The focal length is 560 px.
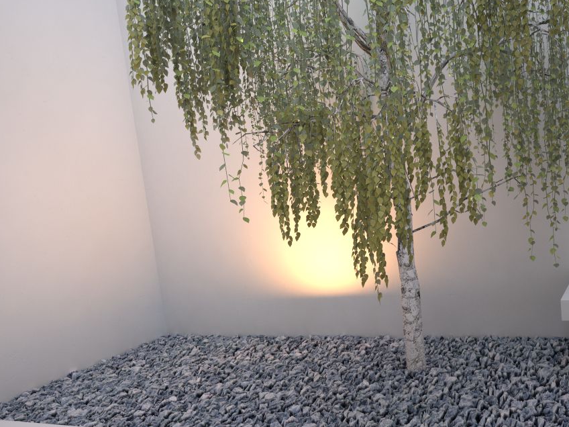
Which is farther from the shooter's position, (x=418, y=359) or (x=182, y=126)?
(x=182, y=126)

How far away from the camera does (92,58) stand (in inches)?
178

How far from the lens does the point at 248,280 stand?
4.34 m

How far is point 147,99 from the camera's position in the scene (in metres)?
4.66

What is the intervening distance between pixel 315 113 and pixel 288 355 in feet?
6.22

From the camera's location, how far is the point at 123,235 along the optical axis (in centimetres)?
461

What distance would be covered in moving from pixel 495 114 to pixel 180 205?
2.49 meters

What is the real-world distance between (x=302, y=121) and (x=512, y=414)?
154cm

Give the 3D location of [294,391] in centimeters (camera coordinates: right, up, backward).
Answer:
(7, -94, -305)

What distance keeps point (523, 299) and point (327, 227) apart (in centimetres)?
142

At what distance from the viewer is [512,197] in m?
3.15

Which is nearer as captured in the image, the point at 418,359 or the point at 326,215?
the point at 418,359

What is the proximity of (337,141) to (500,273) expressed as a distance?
172 cm

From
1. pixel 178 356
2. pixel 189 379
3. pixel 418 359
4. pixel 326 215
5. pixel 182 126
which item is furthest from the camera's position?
pixel 182 126

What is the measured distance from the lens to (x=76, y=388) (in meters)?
3.83

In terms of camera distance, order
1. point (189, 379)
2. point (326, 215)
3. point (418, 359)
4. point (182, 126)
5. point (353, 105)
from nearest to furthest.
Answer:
point (353, 105) → point (418, 359) → point (189, 379) → point (326, 215) → point (182, 126)

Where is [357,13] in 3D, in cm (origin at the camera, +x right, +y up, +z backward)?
(43, 126, -361)

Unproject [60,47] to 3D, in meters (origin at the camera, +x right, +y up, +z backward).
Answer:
(-1.44, 1.09, -4.33)

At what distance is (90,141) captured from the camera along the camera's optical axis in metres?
4.45

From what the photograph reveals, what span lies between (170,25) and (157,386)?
2.15 metres

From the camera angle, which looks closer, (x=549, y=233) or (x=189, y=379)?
(x=549, y=233)

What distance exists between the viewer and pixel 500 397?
2487 millimetres

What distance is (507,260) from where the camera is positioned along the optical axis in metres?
3.21
